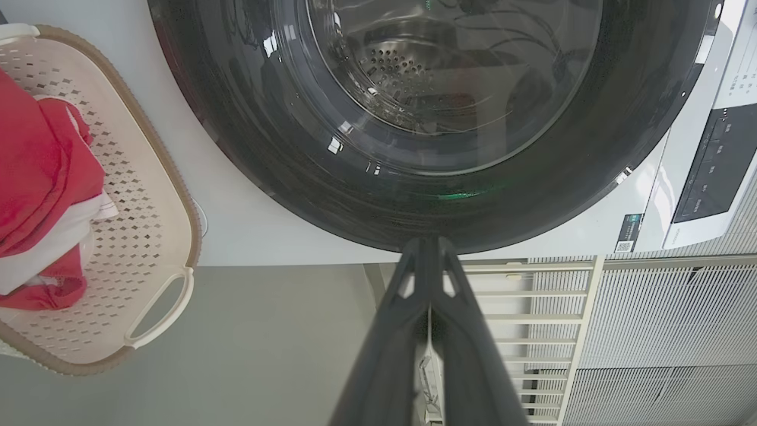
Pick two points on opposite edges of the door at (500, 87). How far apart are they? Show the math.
Actual span ≈ 48.1 cm
Edges: (180, 87), (692, 87)
Apparent span = 692 - 180 = 512 px
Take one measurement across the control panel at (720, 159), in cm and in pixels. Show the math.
Actual span ≈ 15.1 cm
Edges: (695, 219), (744, 105)
Apparent span = √((744 - 695)² + (219 - 105)²) = 124 px
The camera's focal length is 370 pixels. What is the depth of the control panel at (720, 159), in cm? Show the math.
Depth = focal length × actual span / apparent span = 370 × 15.1 / 124 = 45.1 cm
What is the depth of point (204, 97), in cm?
36.6
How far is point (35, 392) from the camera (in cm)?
38.2
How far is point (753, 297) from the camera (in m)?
1.693
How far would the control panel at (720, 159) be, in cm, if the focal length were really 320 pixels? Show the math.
Depth = focal length × actual span / apparent span = 320 × 15.1 / 124 = 39.0 cm
